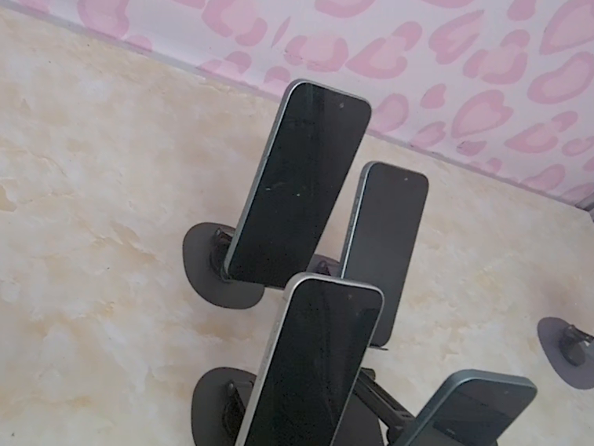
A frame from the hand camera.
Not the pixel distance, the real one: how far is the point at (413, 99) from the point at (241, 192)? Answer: 0.31m
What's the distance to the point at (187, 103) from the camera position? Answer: 0.57m
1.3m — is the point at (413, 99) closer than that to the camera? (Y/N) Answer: Y
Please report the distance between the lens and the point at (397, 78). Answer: 0.71m
